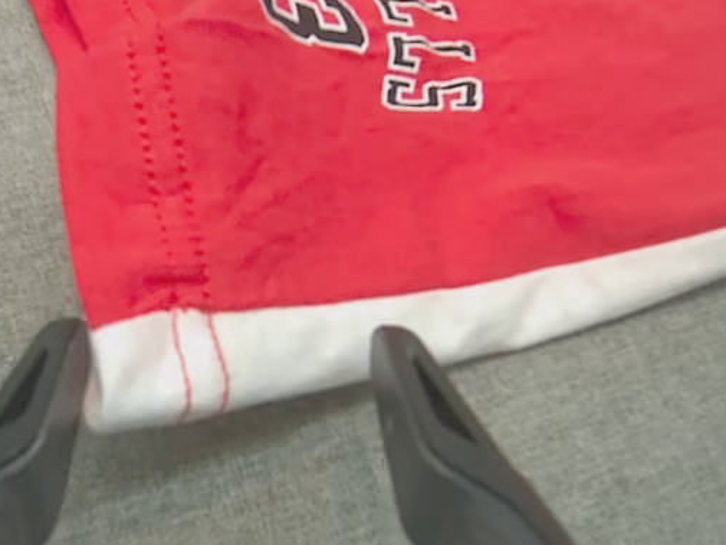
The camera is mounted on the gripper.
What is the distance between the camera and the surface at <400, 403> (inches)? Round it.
4in.
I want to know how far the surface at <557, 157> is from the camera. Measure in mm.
154mm.
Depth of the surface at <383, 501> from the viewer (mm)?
118mm.
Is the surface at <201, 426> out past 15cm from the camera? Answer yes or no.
No.
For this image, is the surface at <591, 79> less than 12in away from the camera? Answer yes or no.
Yes.
